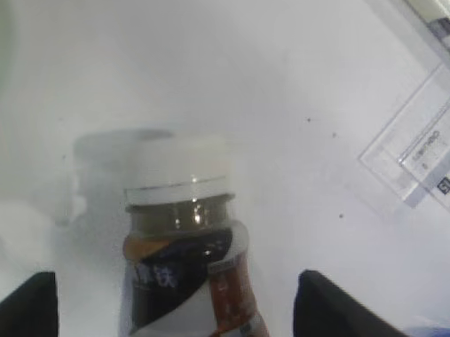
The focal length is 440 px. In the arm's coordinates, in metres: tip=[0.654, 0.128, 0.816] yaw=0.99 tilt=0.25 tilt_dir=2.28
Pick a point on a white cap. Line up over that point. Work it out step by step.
White cap: pixel (171, 168)
Where the gripper would land: (177, 302)
Offset right in the picture ≈ -0.002 m
Offset up in the picture ≈ 0.037 m
Picture right, in the arm's axes = (cos(yaw), sin(yaw)) = (cos(0.99), sin(0.99)) = (0.549, 0.836)
Picture up, in the arm's axes = (-sin(yaw), cos(yaw)) = (-0.836, 0.549)
Move = offset right × picture right + offset up × picture up = -0.002 × (0.549, 0.836) + 0.037 × (-0.836, 0.549) = (-0.032, 0.019) m
Goal = tip + move = (0.654, 0.128) + (-0.032, 0.019) = (0.622, 0.147) m
Length of the move = √((-0.032)² + 0.019²) = 0.037 m
Lined up before moving (within 0.02 m)? 0.037 ≥ 0.02, so no
